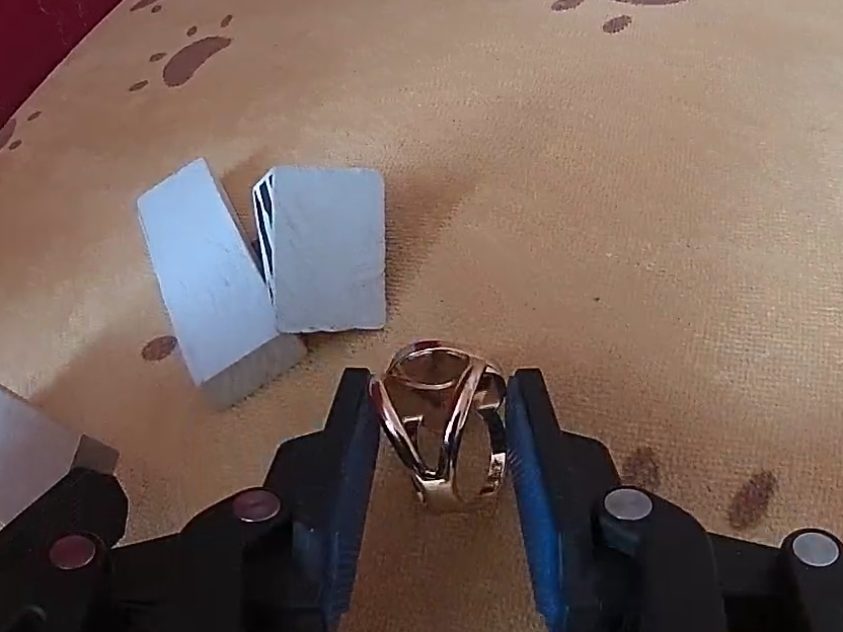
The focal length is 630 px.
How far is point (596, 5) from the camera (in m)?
0.236
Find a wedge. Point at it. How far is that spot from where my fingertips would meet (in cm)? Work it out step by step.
Where the fingertips would meet: pixel (452, 398), depth ≈ 12.9 cm
Wedge: pixel (327, 247), depth ≈ 15.1 cm
Forward = object depth - fingertip depth = 15.1 - 12.9 = 2.2 cm
Right of the fingertips ≈ -3.0 cm
Down from the fingertips ≈ -3.1 cm
Straight-line distance = √(forward² + right² + down²) = √(2.2² + (-3.0)² + (-3.1)²) = 4.8 cm
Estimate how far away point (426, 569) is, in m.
0.117
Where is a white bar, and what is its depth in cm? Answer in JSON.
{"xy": [211, 283], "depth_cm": 16.6}
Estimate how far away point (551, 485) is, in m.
0.083
